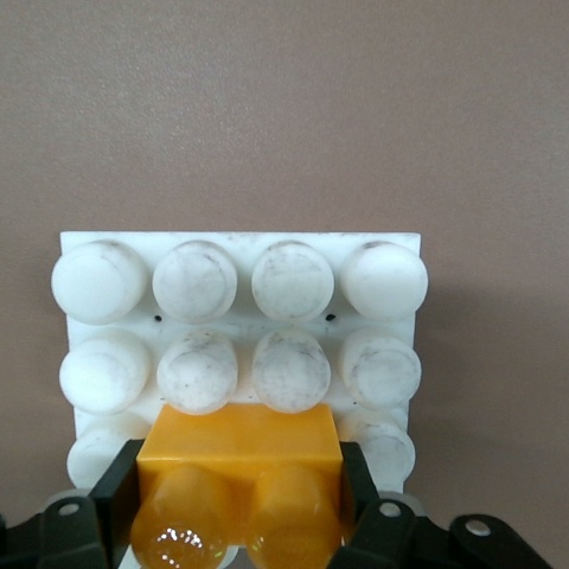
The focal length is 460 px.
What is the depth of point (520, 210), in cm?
17.5
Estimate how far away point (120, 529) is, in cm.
13.0
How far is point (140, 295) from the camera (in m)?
0.15
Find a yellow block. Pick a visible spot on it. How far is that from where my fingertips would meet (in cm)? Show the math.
Where the fingertips would meet: at (242, 463), depth: about 16.4 cm
Yellow block: at (240, 474), depth: about 13.0 cm
Forward = object depth - fingertip depth = 13.0 - 16.4 = -3.4 cm
Right of the fingertips: about 0.1 cm
Down from the fingertips: about -1.0 cm
Total distance = sqrt(forward^2 + right^2 + down^2) = sqrt((-3.4)^2 + 0.1^2 + (-1.0)^2) = 3.5 cm
